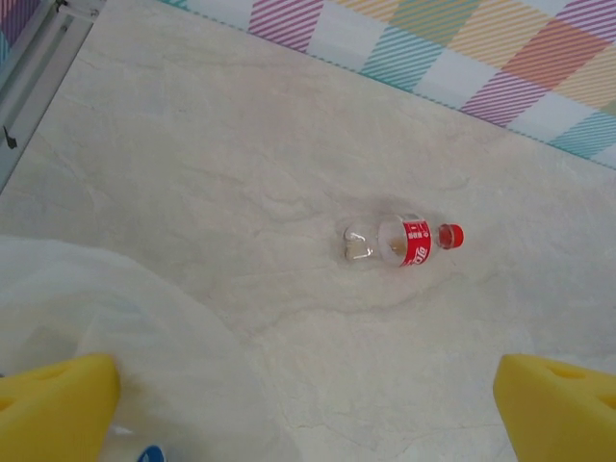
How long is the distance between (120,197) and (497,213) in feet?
1.620

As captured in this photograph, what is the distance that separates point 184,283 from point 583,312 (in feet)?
1.765

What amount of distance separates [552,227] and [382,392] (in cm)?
37.4

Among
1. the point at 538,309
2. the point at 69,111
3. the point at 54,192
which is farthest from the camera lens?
the point at 538,309

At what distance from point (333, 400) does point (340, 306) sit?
99 millimetres

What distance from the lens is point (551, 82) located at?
0.529m

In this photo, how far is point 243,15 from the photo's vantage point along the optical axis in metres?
0.515

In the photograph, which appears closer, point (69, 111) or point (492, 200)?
point (69, 111)

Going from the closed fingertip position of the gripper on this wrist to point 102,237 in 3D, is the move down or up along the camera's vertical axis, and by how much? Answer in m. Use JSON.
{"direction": "up", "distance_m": 0.030}

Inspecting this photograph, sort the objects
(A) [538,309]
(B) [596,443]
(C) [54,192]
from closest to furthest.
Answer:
(B) [596,443] < (C) [54,192] < (A) [538,309]

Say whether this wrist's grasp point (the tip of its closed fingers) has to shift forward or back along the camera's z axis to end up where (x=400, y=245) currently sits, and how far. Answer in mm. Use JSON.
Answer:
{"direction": "forward", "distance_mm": 329}

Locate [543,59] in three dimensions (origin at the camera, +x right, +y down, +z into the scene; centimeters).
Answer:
(32.2, -23.2, 50.0)

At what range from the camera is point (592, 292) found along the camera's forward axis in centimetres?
54.2

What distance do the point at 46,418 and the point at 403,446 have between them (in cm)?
41.0

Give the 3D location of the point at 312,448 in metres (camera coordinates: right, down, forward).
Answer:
(0.010, 0.214, 0.372)

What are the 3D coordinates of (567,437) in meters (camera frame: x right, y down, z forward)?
(0.049, 0.038, 0.070)

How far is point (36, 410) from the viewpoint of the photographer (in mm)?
66

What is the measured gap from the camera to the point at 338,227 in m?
0.461

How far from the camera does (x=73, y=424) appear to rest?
77 mm

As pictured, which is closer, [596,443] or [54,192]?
[596,443]

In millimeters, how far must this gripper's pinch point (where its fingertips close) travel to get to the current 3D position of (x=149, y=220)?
352

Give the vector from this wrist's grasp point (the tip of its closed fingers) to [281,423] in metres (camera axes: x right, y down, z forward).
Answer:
(-0.022, 0.154, 0.279)

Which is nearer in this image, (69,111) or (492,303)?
(69,111)

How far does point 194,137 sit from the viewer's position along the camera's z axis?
17.63 inches

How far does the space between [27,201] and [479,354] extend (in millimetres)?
529

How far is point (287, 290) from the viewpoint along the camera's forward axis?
0.418 meters

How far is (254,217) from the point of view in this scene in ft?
1.428
